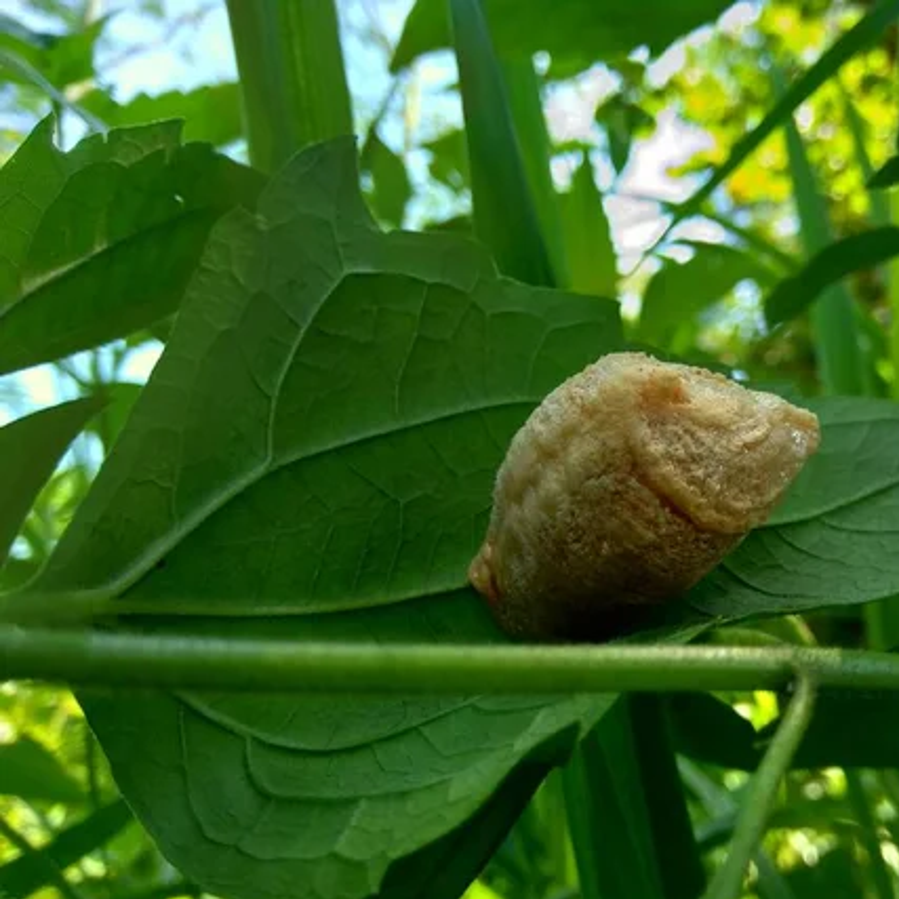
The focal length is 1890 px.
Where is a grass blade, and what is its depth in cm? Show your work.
Location: (834, 297)
Endpoints: (790, 116), (851, 394)
Apparent span = √((851 - 790)² + (394 - 116)²) = 285 px
Real span ≈ 3.9 cm
Distance from the camera = focal length × real span / apparent span = 1890 × 3.9 / 285 = 25.9 cm
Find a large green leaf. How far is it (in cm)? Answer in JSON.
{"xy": [316, 533], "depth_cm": 14.7}
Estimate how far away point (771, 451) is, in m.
0.14
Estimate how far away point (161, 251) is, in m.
0.15
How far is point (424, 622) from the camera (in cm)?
15.0
